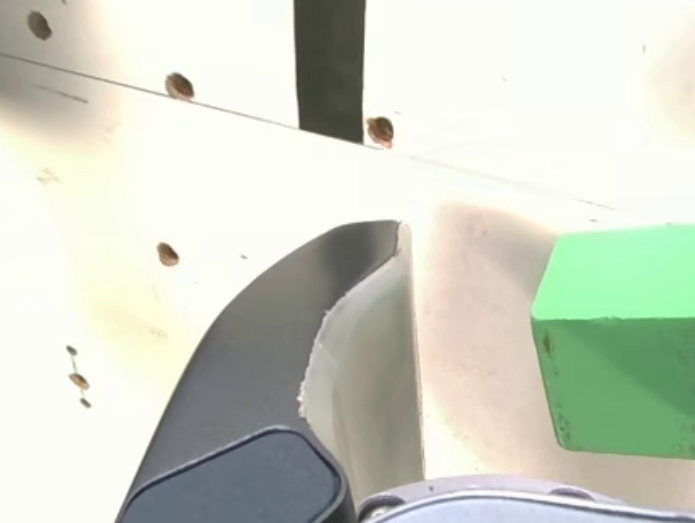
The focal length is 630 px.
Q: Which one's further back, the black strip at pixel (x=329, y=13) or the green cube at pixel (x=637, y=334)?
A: The black strip.
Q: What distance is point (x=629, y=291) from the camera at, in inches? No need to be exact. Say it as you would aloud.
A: Five inches.
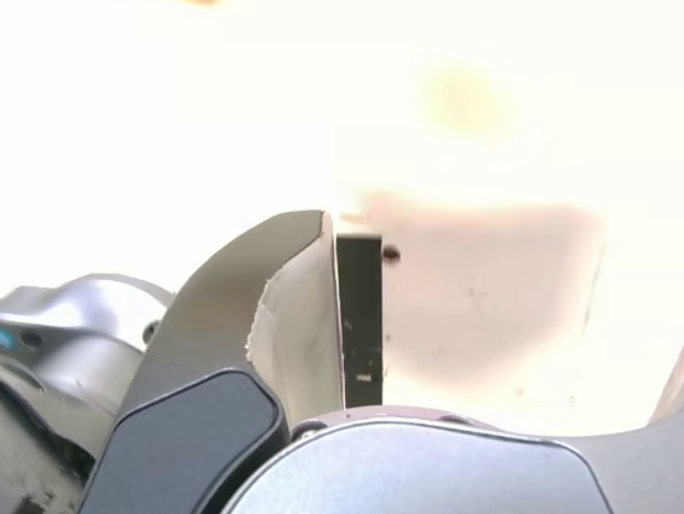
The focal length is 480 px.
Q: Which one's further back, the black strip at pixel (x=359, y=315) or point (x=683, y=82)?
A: The black strip at pixel (x=359, y=315).
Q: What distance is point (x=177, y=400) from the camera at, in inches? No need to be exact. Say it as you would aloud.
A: Three inches.
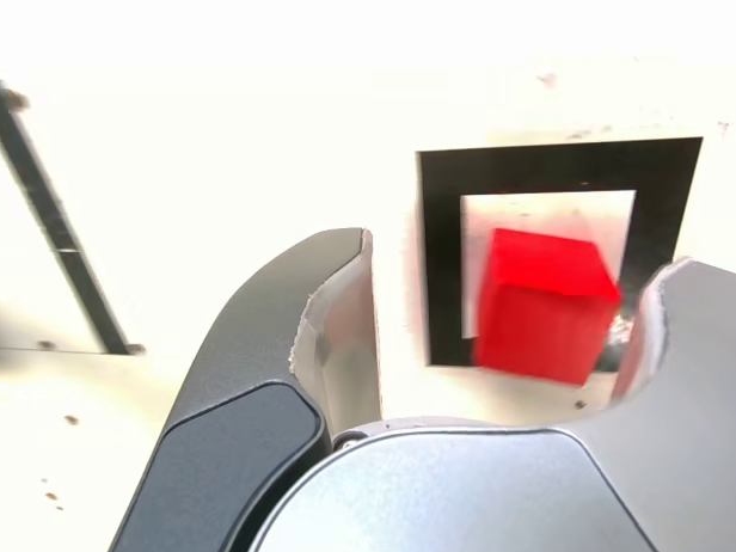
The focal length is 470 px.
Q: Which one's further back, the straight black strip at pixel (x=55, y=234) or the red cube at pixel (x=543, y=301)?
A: The straight black strip.
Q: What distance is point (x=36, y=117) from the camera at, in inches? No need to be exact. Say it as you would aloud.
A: Eight inches.
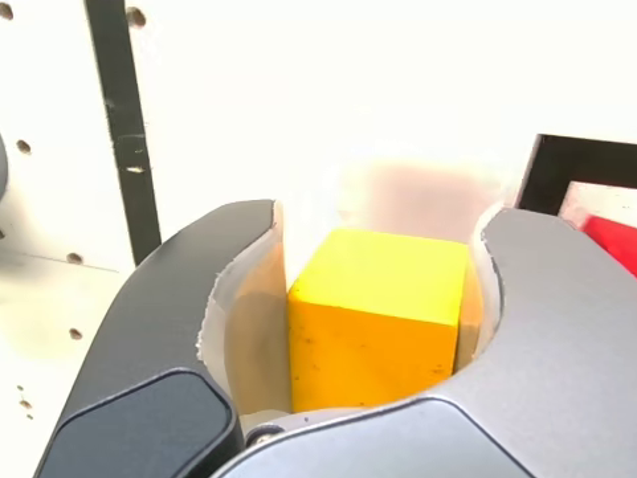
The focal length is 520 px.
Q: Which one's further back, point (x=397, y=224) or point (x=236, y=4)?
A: Point (x=397, y=224).
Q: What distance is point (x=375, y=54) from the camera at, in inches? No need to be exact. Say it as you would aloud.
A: Eight inches.
